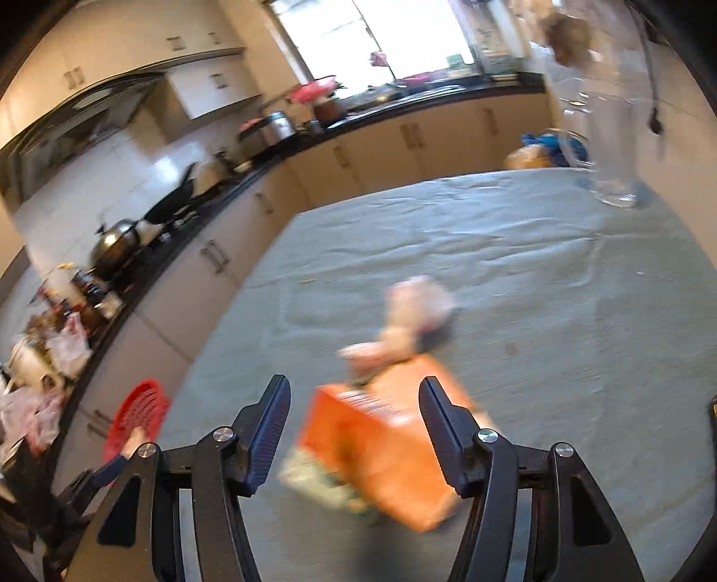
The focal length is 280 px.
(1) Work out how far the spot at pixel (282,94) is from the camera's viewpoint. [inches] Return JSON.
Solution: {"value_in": 59}
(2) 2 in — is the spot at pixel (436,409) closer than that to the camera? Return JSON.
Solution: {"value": false}
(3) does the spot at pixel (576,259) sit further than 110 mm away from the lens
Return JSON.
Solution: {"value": true}
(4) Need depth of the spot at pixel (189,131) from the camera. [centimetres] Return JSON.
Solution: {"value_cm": 124}
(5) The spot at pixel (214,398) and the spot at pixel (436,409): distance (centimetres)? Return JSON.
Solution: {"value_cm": 27}
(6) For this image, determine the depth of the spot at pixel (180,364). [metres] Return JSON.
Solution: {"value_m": 0.85}
